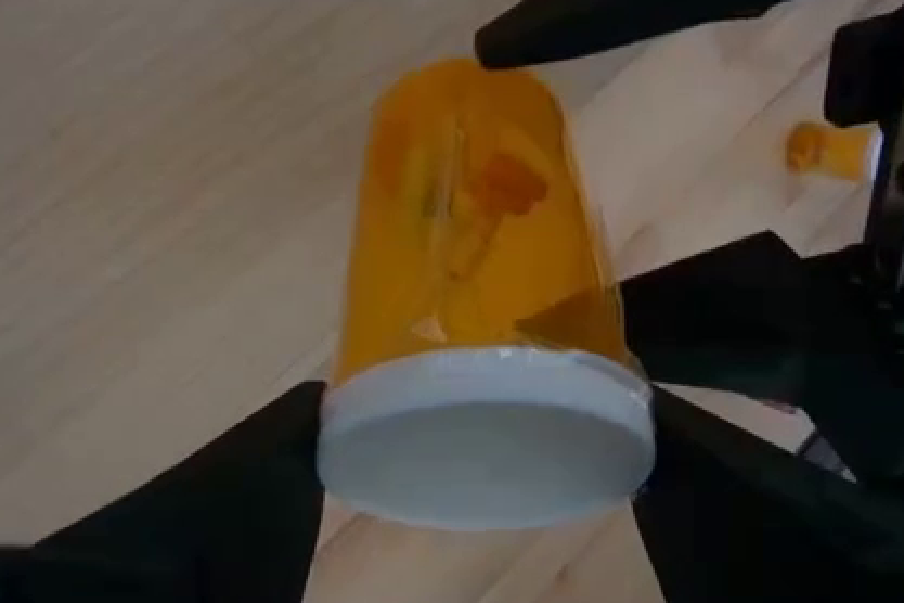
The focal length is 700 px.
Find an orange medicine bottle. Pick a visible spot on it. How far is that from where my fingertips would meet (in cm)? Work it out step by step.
Where the fingertips would meet: at (485, 422), depth ≈ 11.0 cm
Orange medicine bottle: at (471, 228), depth ≈ 9.5 cm
Ahead = object depth - fingertip depth = 9.5 - 11.0 = -1.5 cm
Right of the fingertips ≈ -0.3 cm
Down from the fingertips ≈ -2.9 cm
Total distance = sqrt(ahead^2 + right^2 + down^2) = sqrt((-1.5)^2 + (-0.3)^2 + (-2.9)^2) = 3.3 cm
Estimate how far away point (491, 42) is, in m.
0.112
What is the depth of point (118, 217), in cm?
17.3
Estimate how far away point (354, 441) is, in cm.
8.6
